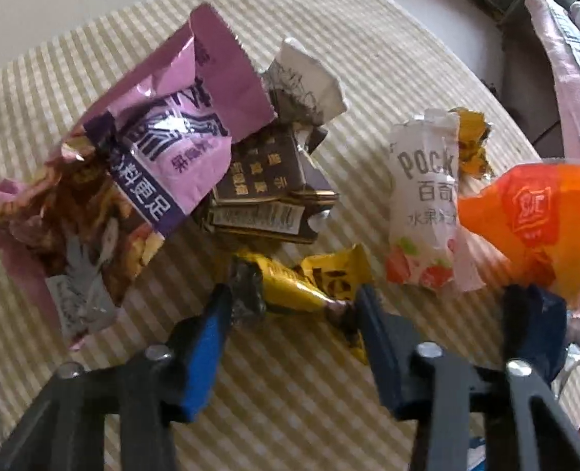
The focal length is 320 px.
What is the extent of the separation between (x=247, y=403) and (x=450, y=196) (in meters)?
0.134

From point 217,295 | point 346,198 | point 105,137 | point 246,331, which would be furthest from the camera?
point 346,198

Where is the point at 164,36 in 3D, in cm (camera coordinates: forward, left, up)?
(17.1, 8.6, 13.3)

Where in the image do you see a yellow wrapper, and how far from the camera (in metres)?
(297, 287), 0.110 metres

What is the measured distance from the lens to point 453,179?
0.465 ft

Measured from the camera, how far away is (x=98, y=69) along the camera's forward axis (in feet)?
0.502

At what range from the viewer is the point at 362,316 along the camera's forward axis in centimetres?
10.2

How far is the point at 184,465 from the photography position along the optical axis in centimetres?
10.8

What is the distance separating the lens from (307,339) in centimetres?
13.9

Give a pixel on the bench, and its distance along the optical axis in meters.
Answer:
(297,428), 0.125 meters

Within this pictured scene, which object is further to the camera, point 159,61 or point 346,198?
point 346,198

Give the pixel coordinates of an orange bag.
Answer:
(543, 218)

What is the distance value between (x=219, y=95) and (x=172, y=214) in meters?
0.057

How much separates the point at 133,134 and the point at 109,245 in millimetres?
35

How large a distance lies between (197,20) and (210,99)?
33mm

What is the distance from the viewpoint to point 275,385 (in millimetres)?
129

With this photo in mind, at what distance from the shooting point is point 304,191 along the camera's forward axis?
121 mm

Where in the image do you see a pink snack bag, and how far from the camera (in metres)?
(133, 187), 0.082 metres

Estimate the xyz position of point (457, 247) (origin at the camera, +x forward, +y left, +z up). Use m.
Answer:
(0.137, -0.081, -0.007)

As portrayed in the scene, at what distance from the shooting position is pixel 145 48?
165mm

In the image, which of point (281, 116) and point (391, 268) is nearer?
point (281, 116)
